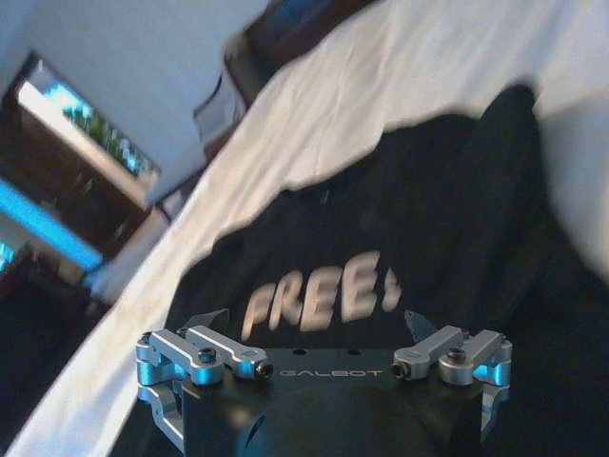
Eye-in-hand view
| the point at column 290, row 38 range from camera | 2.81 m |
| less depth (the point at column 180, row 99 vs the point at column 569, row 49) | the point at column 569, row 49 |
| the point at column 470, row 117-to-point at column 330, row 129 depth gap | 0.26 m |
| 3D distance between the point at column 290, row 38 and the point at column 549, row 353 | 3.04 m |
